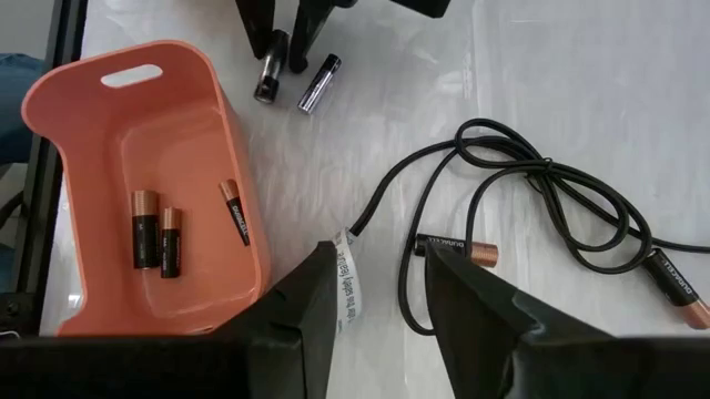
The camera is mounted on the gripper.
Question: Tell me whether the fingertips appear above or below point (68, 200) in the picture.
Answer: below

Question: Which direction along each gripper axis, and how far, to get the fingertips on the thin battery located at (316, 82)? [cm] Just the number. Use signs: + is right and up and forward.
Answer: [-3.6, 4.4, 15.8]

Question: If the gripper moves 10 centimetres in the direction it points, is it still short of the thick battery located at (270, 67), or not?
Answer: yes

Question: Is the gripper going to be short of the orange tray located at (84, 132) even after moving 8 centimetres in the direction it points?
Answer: yes

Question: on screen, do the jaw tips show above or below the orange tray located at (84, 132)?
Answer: below

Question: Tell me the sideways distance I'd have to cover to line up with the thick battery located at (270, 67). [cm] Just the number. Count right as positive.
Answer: -6.8

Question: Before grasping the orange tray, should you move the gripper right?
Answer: no

